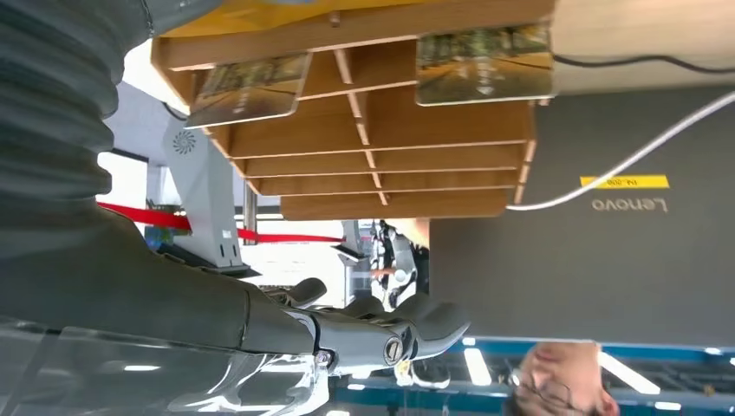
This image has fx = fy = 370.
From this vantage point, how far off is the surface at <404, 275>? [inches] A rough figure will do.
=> 78
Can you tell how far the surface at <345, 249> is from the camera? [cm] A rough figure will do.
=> 372
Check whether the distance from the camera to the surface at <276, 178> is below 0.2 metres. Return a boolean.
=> false
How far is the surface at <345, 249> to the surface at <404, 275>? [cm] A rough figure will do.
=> 178
